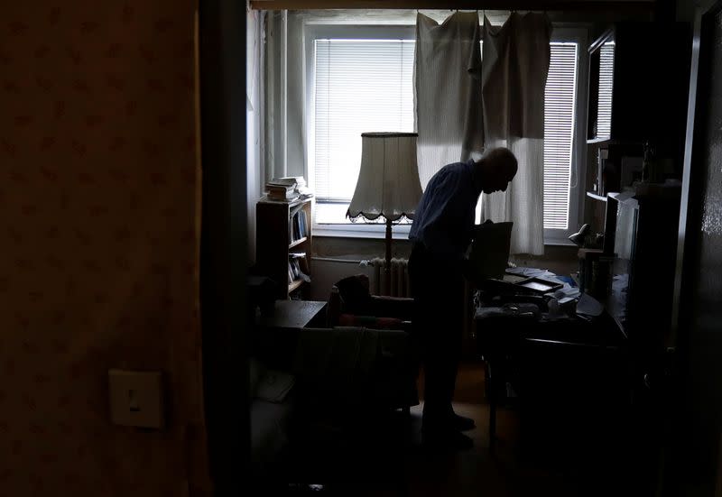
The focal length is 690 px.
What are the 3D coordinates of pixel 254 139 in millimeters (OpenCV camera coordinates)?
(-693, -708, 4441)

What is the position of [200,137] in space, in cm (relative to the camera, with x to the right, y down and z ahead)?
(-24, -17, 104)

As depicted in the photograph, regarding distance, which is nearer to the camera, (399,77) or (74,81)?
(74,81)

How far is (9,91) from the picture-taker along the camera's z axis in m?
1.07

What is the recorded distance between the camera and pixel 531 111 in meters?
4.41

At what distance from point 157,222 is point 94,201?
0.11m

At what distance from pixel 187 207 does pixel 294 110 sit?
3766mm

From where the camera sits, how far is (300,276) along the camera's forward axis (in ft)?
15.1

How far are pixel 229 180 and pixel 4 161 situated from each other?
359 millimetres

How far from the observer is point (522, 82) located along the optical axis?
172 inches

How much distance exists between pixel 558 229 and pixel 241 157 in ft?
13.1

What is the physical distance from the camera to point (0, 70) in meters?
1.06

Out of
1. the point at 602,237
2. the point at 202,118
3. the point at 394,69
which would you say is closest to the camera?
the point at 202,118

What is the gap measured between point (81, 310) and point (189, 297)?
18 centimetres

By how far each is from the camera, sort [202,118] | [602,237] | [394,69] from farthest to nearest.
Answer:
[394,69]
[602,237]
[202,118]

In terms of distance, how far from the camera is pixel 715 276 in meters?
1.25

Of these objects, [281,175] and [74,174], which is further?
[281,175]

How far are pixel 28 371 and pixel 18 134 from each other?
39cm

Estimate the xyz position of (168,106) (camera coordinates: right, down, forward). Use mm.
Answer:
(-290, -213, 1031)

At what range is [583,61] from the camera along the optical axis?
4.57 metres

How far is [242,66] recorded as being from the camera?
3.59 feet

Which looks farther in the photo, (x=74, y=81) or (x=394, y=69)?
(x=394, y=69)

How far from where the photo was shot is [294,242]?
174 inches
